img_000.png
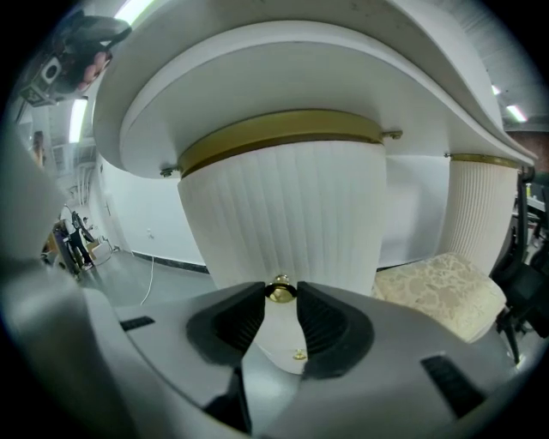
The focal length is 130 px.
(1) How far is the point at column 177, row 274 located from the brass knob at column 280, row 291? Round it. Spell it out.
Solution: One hundred forty-four centimetres
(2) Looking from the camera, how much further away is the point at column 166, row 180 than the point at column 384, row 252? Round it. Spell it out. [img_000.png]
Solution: Thirteen centimetres
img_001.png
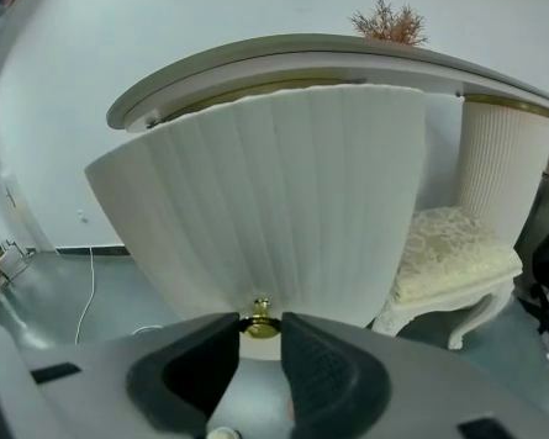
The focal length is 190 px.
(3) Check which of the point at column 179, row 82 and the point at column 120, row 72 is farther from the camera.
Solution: The point at column 120, row 72
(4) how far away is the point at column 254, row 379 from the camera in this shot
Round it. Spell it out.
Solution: Fifty-five centimetres
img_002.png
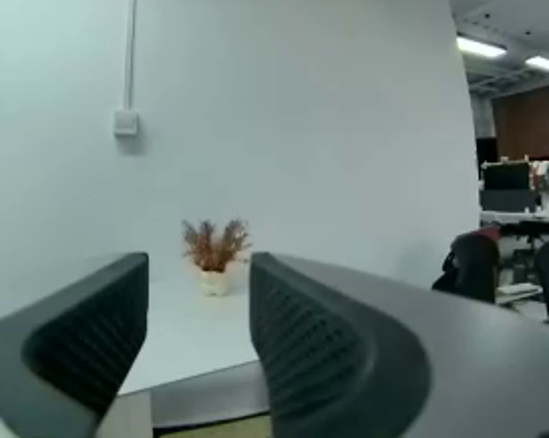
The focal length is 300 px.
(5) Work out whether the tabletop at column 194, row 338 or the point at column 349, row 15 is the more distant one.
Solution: The point at column 349, row 15
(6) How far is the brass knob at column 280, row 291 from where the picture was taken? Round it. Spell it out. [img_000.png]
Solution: Eleven centimetres
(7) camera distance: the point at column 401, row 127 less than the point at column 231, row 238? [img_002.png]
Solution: No
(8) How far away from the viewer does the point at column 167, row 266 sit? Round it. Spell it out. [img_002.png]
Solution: One hundred fourteen centimetres
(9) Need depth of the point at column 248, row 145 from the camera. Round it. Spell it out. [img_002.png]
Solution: One hundred twenty centimetres
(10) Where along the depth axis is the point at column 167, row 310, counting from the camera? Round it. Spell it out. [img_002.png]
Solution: Ninety-two centimetres
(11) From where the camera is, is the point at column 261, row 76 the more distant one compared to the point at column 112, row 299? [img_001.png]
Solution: No
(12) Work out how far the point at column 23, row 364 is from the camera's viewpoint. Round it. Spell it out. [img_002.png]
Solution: Five centimetres
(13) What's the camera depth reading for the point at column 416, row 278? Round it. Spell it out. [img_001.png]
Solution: Twenty-eight centimetres
